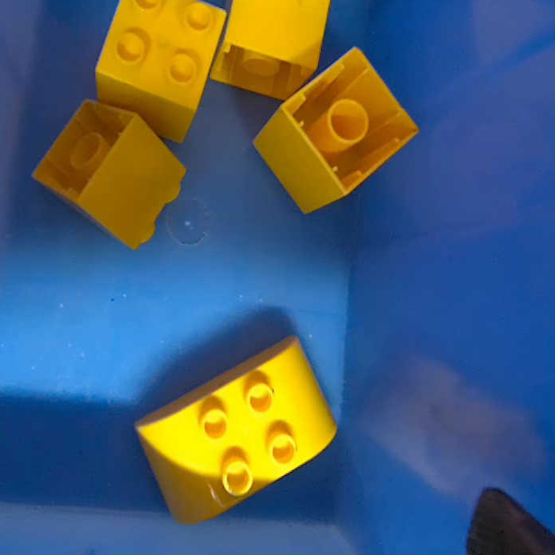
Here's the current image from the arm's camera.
Is the yellow brick @ (106, 167) narrow enough for a 3.1 inches grip? Yes.
Getting the yellow brick @ (106, 167) to the yellow lego @ (223, 441) means moving it which way on screen, right or left? Right.
To head to the yellow lego @ (223, 441), should the yellow brick @ (106, 167) move down or up in the image? Down.
